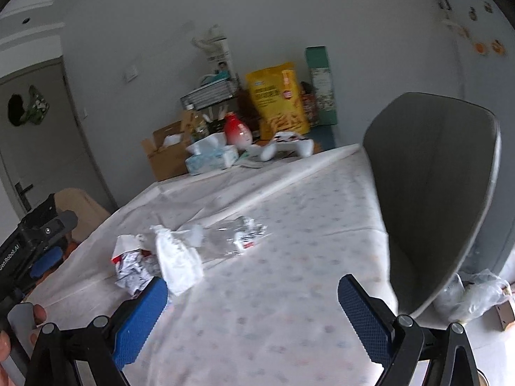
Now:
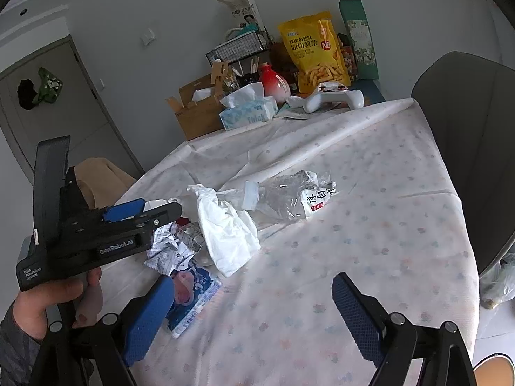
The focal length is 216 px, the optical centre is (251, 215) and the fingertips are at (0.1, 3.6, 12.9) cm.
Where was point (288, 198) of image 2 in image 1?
[225, 238]
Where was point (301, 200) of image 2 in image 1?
[235, 240]
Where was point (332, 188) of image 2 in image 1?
[261, 230]
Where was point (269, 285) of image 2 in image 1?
[207, 303]
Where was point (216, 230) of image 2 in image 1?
[169, 261]
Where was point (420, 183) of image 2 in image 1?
[345, 222]
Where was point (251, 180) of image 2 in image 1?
[201, 223]
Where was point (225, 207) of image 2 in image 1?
[177, 243]
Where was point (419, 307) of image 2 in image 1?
[323, 321]
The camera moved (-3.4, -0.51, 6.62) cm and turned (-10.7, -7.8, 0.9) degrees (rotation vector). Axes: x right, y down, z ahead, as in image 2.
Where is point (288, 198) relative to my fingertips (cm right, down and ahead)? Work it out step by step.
Same point in image 1: (225, 238)
Lens distortion: small
With the camera's turn undone = (225, 238) rotated by (10.7, 7.8, -0.9) degrees = (255, 198)
Disparity in x = 255 - 288 = -33 px
Pixels from centre = 255 - 251 = 4 px
Depth = (focal length * move right - pixels from centre * move ahead) / disparity = (216 * (-3.4) - 4 * 6.62) / (-33) = (-734.4 - 26.48) / (-33) = -760.88 / (-33) = 23.1 cm
Right of the camera = (x - centre x) * depth / focal length = (288 - 251) * 23.1 / 216 = 4.0 cm
Down from the camera = (y - centre y) * depth / focal length = (198 - 215) * 23.1 / 216 = -1.8 cm
Offset = (right, down, depth) - fingertips = (4.0, -1.8, 23.1) - (0.1, 3.6, 12.9) = (3.9, -5.4, 10.2) cm
Between the fingers? no
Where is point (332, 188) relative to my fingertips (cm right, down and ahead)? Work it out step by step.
Same point in image 1: (261, 230)
Lens distortion: too large to triangulate
Depth ~ 22.0 cm
Right of the camera ~ 8.7 cm
Down from the camera ~ -2.9 cm
Offset = (right, down, depth) - fingertips = (8.7, -2.9, 22.0) - (0.1, 3.6, 12.9) = (8.6, -6.5, 9.1) cm
Between the fingers? no
